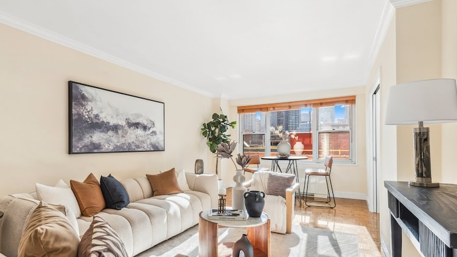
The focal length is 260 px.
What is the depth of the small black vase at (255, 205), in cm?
261.5
